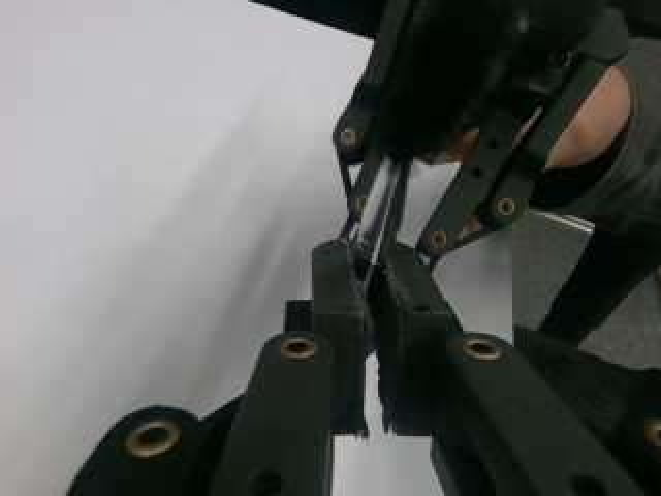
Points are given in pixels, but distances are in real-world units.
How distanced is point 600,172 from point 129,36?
38.9cm

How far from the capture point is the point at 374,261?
108 mm

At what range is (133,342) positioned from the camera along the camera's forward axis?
230 millimetres

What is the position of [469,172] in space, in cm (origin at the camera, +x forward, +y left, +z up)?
(14.4, -4.4, 2.4)

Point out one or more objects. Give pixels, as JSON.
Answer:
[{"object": "strip", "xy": [379, 211]}]

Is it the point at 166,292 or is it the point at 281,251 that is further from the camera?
the point at 281,251

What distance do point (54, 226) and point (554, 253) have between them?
4.121 feet

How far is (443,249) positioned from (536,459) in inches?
3.84

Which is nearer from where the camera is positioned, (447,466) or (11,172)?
(447,466)

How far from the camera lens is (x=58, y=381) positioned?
8.27 inches

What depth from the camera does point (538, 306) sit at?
111.2cm

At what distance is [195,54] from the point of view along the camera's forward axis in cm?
40.0

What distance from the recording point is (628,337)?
1.091 metres

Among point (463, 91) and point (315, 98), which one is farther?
point (315, 98)

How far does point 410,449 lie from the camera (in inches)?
8.96

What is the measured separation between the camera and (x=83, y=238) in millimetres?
261

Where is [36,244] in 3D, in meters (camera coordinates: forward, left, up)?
(0.252, 0.168, 0.002)

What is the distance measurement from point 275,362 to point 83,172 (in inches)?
11.02
